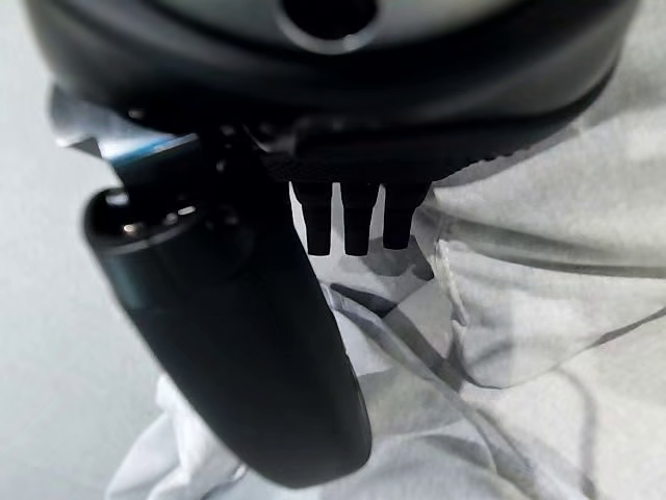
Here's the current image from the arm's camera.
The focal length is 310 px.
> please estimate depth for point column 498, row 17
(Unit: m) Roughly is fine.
0.05
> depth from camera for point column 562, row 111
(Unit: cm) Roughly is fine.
7
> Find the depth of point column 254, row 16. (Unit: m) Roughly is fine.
0.04
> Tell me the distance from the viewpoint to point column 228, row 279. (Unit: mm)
63
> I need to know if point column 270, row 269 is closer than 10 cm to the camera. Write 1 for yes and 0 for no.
1
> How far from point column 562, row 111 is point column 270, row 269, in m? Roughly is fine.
0.07
